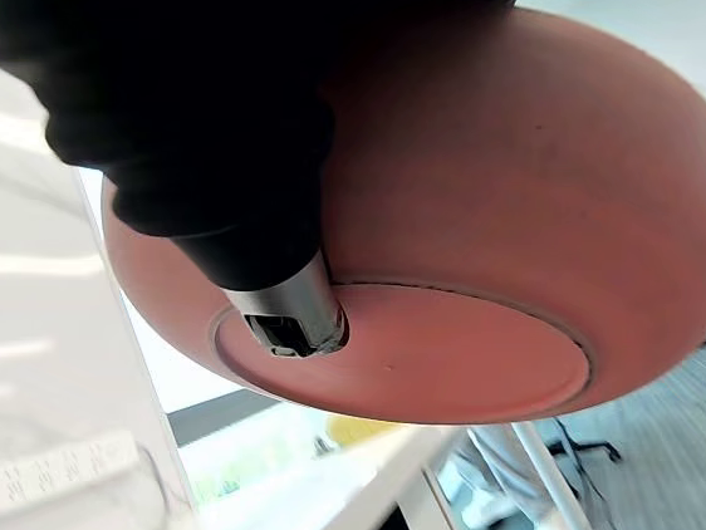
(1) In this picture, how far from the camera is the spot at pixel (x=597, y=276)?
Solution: Around 3.7 inches.
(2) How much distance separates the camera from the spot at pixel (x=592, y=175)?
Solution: It's about 3.1 inches away.
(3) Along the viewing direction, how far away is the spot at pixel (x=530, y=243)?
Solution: I'd say 3.3 inches.
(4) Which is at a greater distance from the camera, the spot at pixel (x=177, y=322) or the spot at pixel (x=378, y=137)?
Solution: My answer is the spot at pixel (x=177, y=322).
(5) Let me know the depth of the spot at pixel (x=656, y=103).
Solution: Close to 3.2 inches.
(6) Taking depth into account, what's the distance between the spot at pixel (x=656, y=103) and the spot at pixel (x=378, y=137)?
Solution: They're about 2.3 inches apart.
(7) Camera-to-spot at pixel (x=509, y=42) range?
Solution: The depth is 3.0 inches.
